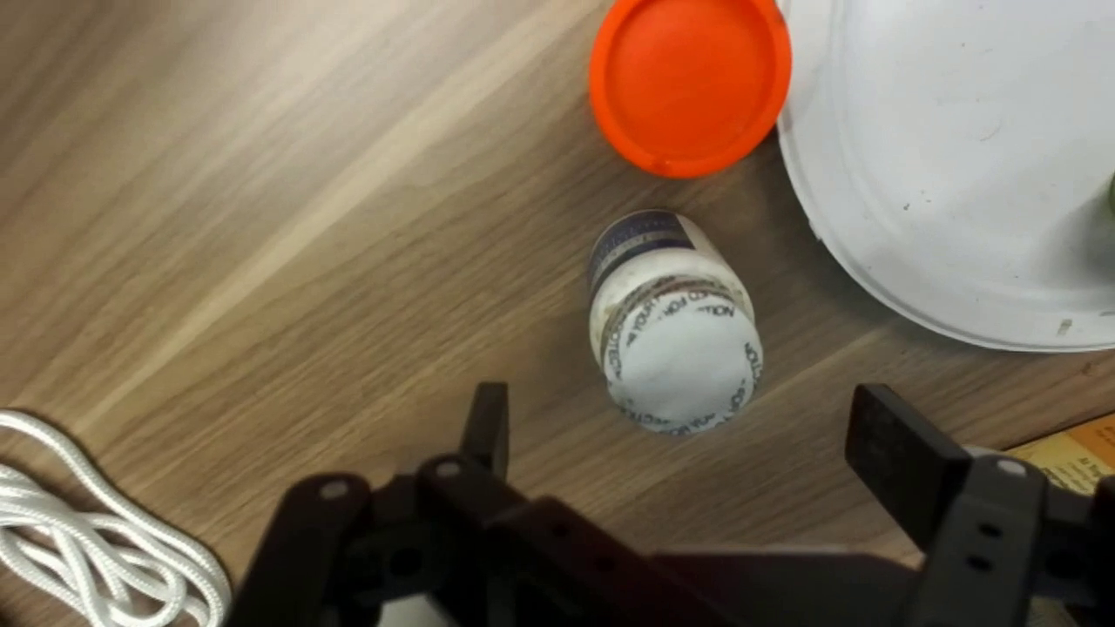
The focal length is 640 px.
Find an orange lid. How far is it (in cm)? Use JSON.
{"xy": [691, 55], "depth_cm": 16.1}
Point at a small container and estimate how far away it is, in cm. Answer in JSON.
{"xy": [672, 319], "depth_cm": 15.3}
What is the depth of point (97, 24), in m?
0.213
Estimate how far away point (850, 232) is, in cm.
21.1
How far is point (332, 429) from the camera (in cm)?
26.6
